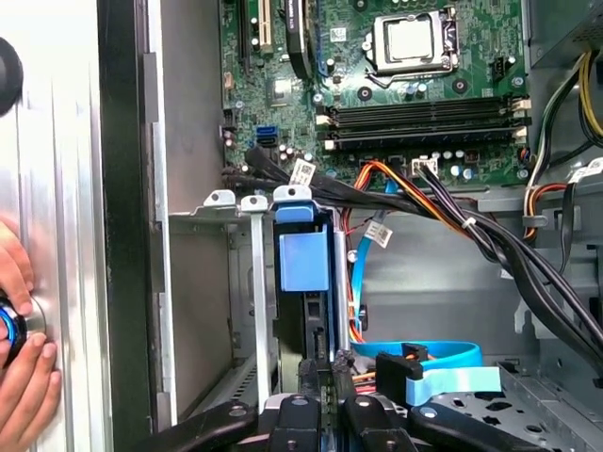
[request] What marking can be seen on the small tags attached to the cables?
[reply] The small white tags have dark printed markings on them.
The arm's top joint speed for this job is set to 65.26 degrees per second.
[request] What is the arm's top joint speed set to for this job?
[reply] 65.26 degrees per second
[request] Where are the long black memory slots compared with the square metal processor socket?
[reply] The long black memory slots are just below the processor socket on the green circuit board.
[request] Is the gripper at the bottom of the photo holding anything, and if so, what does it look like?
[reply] The gripper seems to be at the lower end of an upright dark part with a blue panel, but it isn't clear whether it is gripping it.
[request] If you measured straight from the point at <35, 398> to the point at <145, 123> with a ruler, what would you get? Tell me briefly.
[reply] Estimated: 31.2 centimetres.
